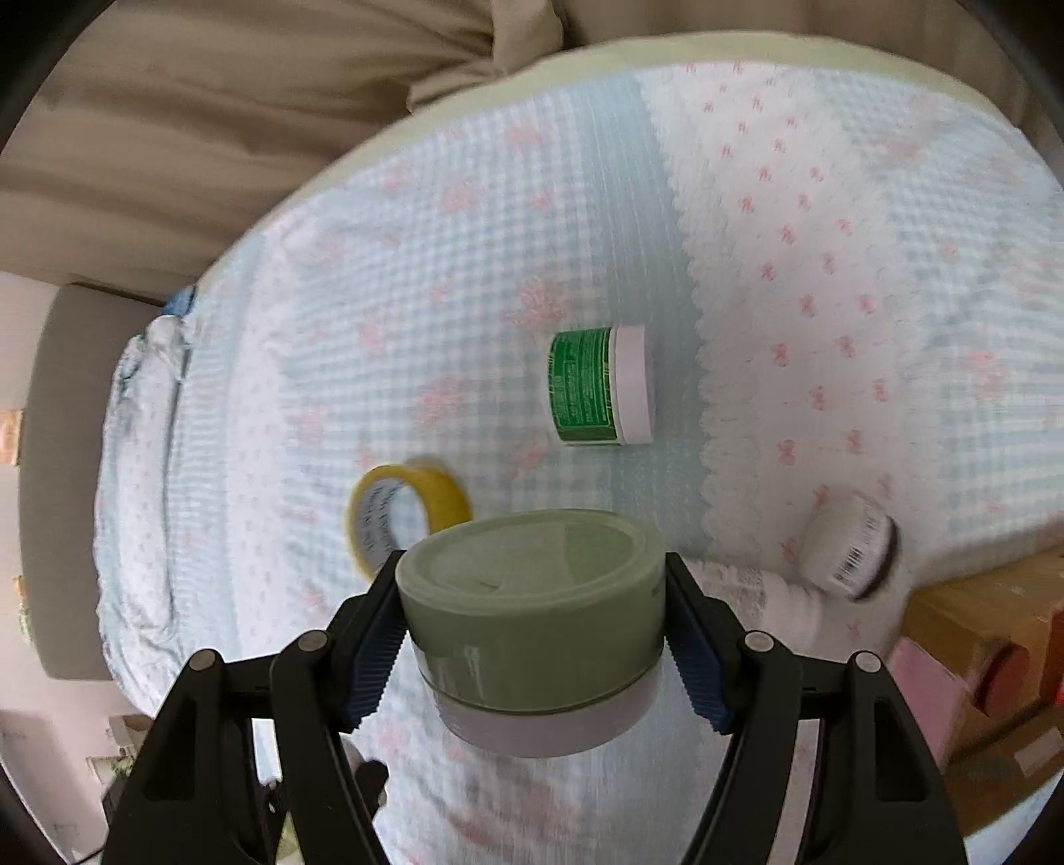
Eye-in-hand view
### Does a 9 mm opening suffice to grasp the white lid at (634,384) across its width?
no

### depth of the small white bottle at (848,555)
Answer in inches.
about 6.1 in

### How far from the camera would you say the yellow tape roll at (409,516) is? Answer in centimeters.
about 31.9 cm

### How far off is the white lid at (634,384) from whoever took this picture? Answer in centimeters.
about 19.8 cm

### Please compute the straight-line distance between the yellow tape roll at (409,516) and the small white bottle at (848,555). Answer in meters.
about 0.305 m

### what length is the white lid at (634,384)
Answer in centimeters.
about 6.3 cm

